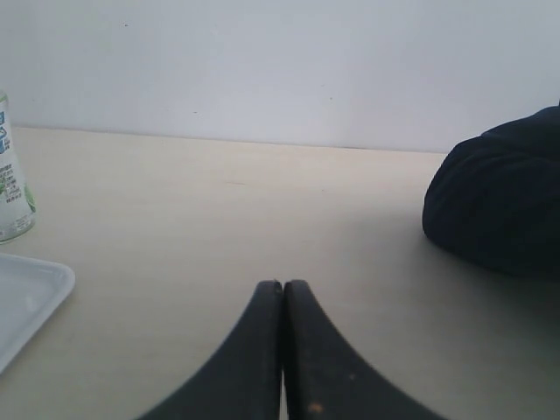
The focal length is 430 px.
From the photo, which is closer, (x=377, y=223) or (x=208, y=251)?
(x=208, y=251)

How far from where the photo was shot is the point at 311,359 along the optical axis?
0.257 ft

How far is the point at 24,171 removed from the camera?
55.4 centimetres

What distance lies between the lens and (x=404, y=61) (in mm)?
654

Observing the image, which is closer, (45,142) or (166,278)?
(166,278)

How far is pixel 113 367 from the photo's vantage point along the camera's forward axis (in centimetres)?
31.9

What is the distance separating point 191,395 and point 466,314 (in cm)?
39.0

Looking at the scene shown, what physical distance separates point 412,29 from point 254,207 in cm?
35.5

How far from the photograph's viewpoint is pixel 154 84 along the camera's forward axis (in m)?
0.68

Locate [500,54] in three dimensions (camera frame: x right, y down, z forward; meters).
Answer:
(0.330, -0.206, 0.649)

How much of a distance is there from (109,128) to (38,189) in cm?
21.8

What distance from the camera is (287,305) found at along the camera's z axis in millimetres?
100

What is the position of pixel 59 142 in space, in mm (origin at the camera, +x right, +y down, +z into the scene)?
(-320, -73, 634)

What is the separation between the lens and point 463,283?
1.437ft

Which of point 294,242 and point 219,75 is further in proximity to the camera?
point 219,75

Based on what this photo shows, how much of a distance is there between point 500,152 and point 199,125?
0.46 m

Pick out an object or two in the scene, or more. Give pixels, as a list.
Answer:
- bottle (10, 183)

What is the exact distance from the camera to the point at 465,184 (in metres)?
0.44
